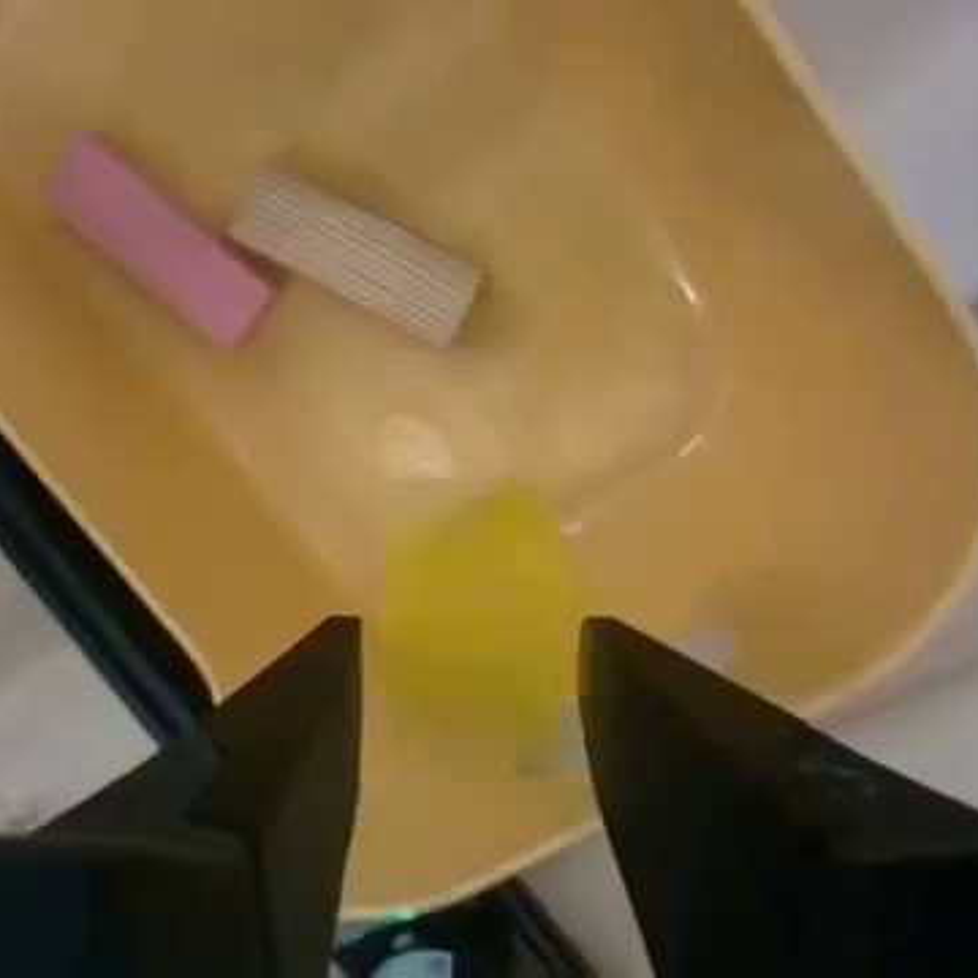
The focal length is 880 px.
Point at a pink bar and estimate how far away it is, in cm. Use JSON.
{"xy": [156, 243], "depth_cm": 26.8}
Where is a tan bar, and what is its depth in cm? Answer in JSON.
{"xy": [362, 259], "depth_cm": 25.8}
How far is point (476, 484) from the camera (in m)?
0.282
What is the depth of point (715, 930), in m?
0.071
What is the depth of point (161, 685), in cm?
30.7
